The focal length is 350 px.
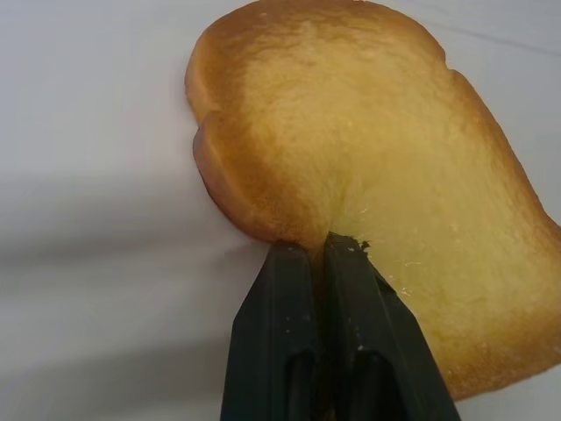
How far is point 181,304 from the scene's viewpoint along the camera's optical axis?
93 mm

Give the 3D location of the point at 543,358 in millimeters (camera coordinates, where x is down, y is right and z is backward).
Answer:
(42, 78, -101)

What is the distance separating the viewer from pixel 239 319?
0.220 ft

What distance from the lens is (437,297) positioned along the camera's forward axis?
99 millimetres

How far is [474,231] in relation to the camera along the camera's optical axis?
0.361 ft

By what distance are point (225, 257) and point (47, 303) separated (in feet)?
0.15

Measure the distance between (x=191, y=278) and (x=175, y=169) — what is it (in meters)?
0.03

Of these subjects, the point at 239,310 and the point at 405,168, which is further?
the point at 405,168

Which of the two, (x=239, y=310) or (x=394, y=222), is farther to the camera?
(x=394, y=222)

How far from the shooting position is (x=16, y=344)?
0.08m

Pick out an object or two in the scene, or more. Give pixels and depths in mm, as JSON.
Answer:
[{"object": "crust", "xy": [377, 175], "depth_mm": 104}]

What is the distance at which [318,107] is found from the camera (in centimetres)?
10.3

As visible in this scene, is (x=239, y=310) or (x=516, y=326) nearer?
(x=239, y=310)

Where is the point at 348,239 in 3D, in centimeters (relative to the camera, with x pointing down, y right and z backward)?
(0.6, 1.7, -8.7)

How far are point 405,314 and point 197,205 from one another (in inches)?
2.46

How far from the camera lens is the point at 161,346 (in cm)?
8.9

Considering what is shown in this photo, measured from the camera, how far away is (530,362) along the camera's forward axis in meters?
0.10

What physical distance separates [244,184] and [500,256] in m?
0.09
